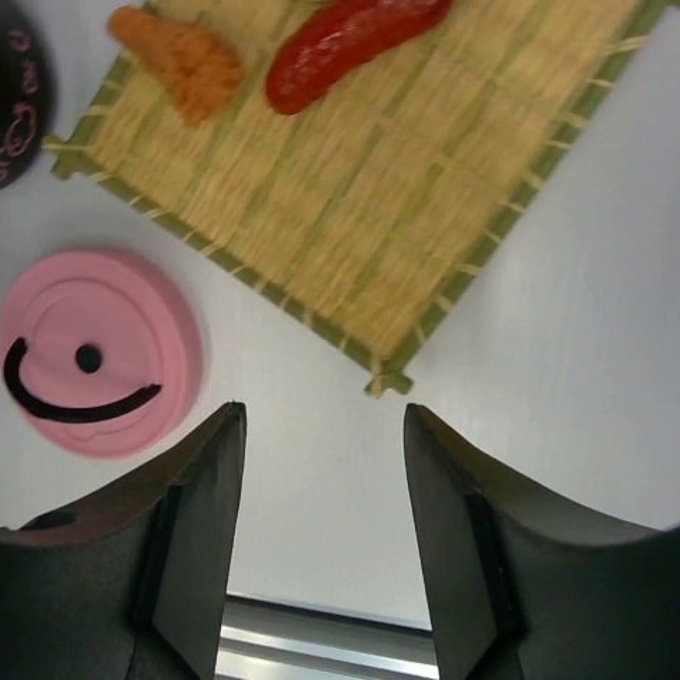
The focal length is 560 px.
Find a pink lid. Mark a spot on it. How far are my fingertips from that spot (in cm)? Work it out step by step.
Where the fingertips would meet: pixel (323, 418), depth ≈ 14.9 cm
Pink lid: pixel (99, 347), depth ≈ 31.1 cm
Forward = object depth - fingertip depth = 31.1 - 14.9 = 16.2 cm
Right of the fingertips ≈ -12.8 cm
Down from the fingertips ≈ -1.8 cm
Distance = sqrt(forward^2 + right^2 + down^2) = sqrt(16.2^2 + (-12.8)^2 + (-1.8)^2) = 20.7 cm
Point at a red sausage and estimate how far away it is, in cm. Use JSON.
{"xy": [347, 31], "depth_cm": 23.9}
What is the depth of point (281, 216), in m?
0.285
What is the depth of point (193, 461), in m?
0.102
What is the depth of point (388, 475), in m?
0.310
